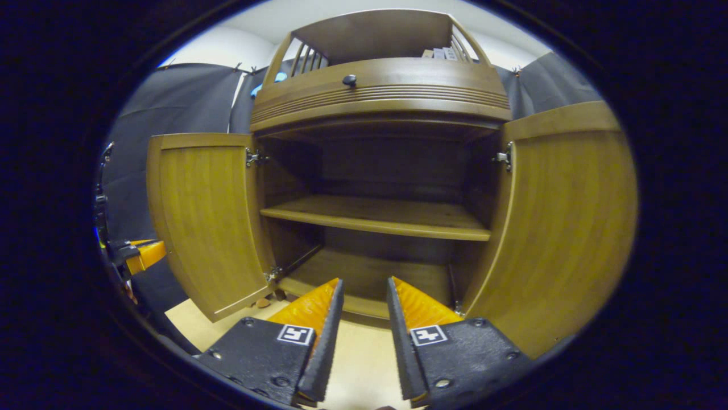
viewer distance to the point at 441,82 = 8.2 in.
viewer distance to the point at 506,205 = 8.8 in.
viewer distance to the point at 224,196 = 11.8 in.
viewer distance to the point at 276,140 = 16.0 in.
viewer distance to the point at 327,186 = 25.0 in.
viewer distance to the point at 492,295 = 9.0 in.
